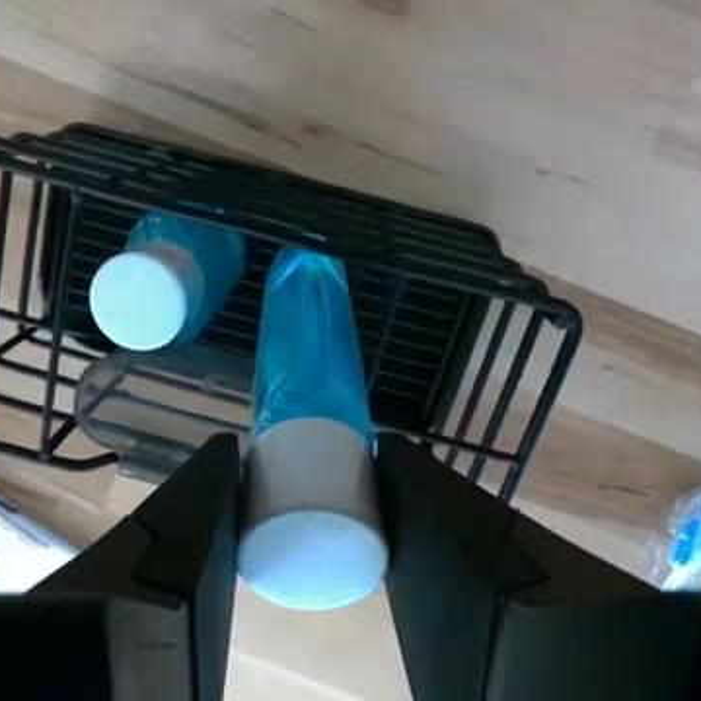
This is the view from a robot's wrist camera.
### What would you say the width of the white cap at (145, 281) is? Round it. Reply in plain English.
My estimate is 2 cm.

